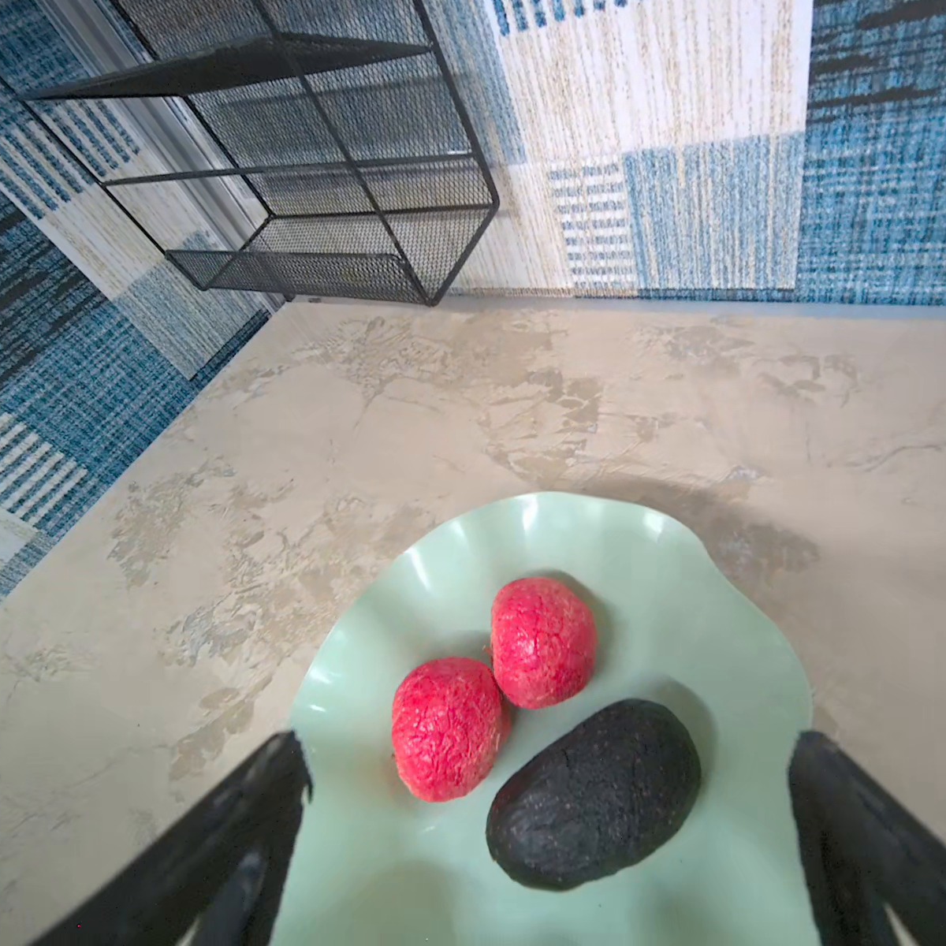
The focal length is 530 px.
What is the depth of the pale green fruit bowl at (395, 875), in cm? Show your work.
Real size ~ 22.8 cm
Opposite edges: (291, 719), (810, 719)
Size in the image = 810 - 291 = 519 px
Distance from the camera = focal length * real size / size in the image = 530 * 22.8 / 519 = 23.3 cm
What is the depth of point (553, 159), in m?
0.44
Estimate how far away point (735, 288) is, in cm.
45.3
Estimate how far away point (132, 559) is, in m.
0.46
